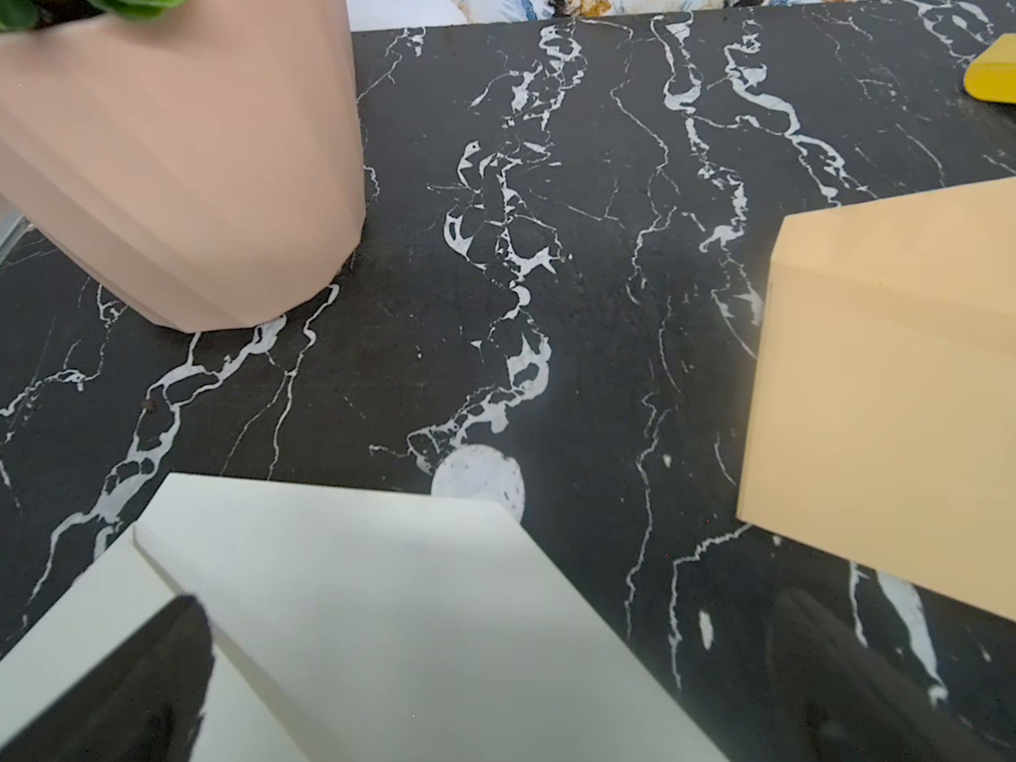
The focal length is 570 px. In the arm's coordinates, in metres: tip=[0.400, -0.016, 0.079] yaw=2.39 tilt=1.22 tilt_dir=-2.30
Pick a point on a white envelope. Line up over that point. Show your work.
White envelope: pixel (428, 689)
Going straight down, the gripper lands at: (507, 712)
Error right in the picture: about -0.020 m
Error up in the picture: about 0.006 m
Picture right, in the arm's axes = (cos(yaw), sin(yaw)) = (cos(2.39), sin(2.39)) = (-0.731, 0.683)
Picture up, in the arm's axes = (-sin(yaw), cos(yaw)) = (-0.683, -0.731)
Move = error right * picture right + error up * picture up = -0.020 * (-0.731, 0.683) + 0.006 * (-0.683, -0.731) = (0.011, -0.018) m
Goal = tip + move = (0.400, -0.016) + (0.011, -0.018) = (0.411, -0.034) m
Distance to move = sqrt(0.011^2 + (-0.018)^2) = 0.021 m
Lined up before the move (within 0.02 m)? 0.021 >= 0.02, so no
